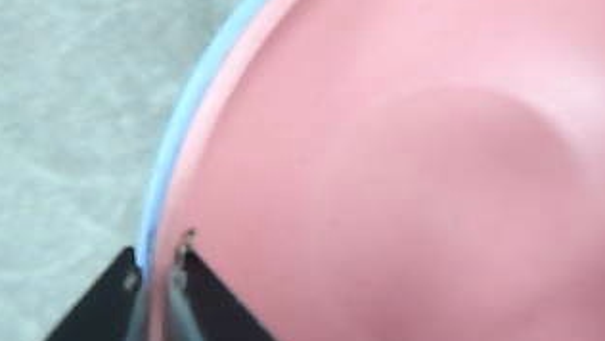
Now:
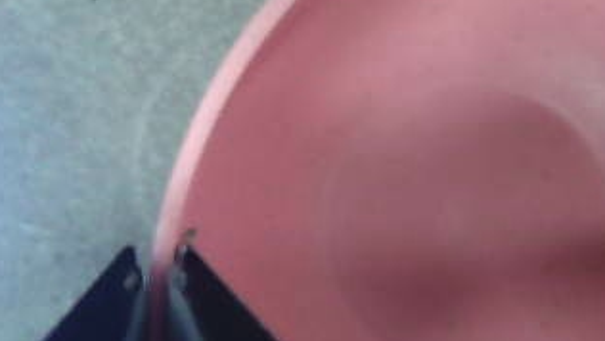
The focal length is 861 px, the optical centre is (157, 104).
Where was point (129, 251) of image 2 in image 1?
on the gripper
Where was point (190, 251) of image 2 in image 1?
on the gripper
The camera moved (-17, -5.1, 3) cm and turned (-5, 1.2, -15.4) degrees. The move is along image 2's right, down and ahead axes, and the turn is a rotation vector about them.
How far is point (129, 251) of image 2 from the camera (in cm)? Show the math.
Match in image 1: it moves with the camera, so can't triangulate
Depth by eye ≈ 13.2 cm
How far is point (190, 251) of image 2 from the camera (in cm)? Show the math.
Match in image 1: it moves with the camera, so can't triangulate
Depth by eye ≈ 12.8 cm
